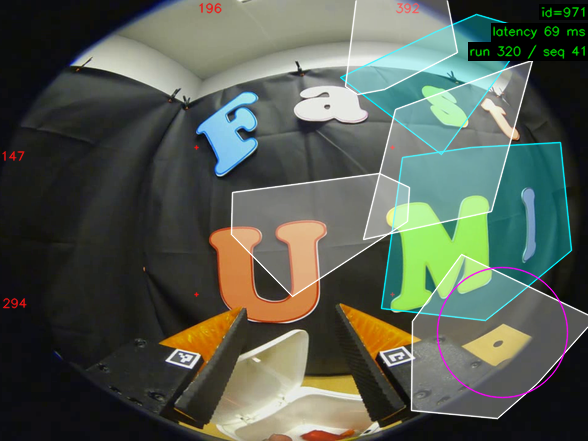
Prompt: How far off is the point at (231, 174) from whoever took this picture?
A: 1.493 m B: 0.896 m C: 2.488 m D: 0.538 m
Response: D

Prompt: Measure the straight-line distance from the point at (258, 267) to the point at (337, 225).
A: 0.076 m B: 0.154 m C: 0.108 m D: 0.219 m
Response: D

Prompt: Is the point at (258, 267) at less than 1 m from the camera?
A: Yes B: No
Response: A

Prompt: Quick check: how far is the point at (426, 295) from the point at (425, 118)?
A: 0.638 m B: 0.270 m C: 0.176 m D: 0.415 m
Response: A

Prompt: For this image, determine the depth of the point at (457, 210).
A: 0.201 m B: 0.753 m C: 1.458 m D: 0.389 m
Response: D

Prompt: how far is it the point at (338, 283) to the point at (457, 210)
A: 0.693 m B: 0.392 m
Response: B

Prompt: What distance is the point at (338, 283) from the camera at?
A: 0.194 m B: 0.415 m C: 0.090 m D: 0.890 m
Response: B

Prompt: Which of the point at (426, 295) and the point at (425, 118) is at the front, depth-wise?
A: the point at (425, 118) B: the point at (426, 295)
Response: B

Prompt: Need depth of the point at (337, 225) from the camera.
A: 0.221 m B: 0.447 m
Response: B

